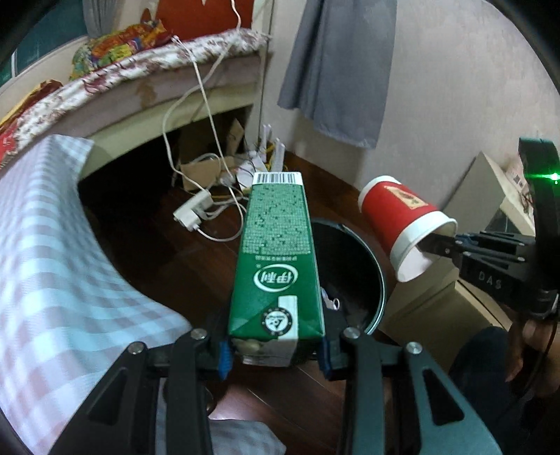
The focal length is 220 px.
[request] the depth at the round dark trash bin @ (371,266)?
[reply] 13.4 in
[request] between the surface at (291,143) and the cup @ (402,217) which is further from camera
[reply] The surface at (291,143)
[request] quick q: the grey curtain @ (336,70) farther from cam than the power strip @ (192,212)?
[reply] No
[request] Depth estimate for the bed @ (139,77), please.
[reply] 12.9 in
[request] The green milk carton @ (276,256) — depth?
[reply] 4.0 in
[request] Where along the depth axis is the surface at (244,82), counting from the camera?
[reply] 23.6 in
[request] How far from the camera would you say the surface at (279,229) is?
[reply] 4.5 in
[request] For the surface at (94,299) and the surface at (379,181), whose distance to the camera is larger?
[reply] The surface at (379,181)
